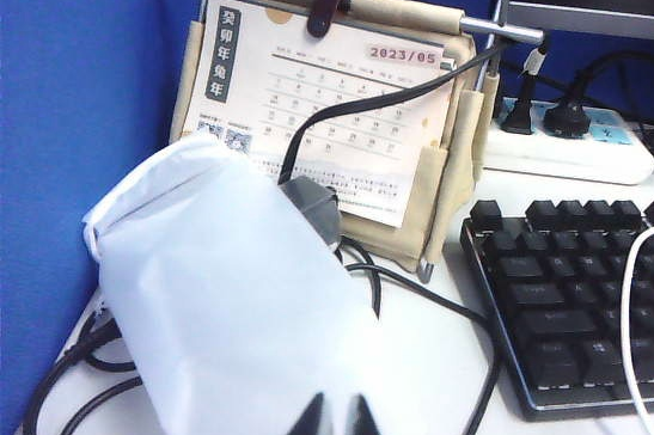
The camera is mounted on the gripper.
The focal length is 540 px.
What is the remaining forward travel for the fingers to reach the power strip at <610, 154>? approx. 353 millimetres
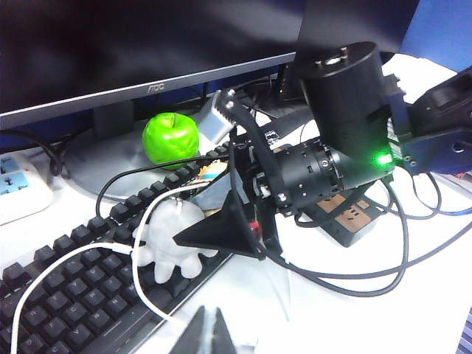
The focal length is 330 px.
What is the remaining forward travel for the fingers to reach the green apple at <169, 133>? approx. 367 millimetres
